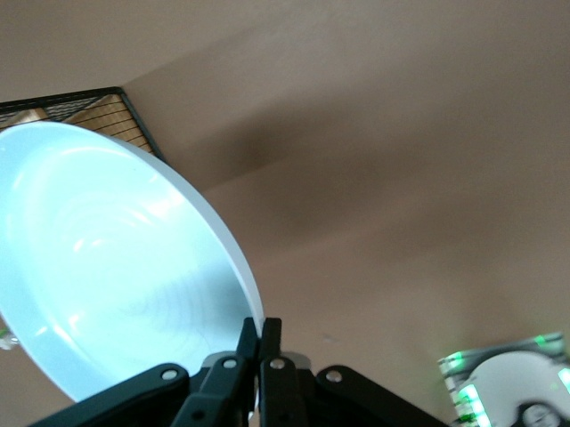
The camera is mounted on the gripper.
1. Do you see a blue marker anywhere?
No
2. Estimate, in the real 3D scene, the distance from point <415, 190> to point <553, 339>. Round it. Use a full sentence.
The actual distance between point <415, 190> and point <553, 339> is close to 36 cm.
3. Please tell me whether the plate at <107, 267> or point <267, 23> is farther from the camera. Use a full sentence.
In terms of distance to the camera, between the plate at <107, 267> and point <267, 23> the larger belongs to point <267, 23>.
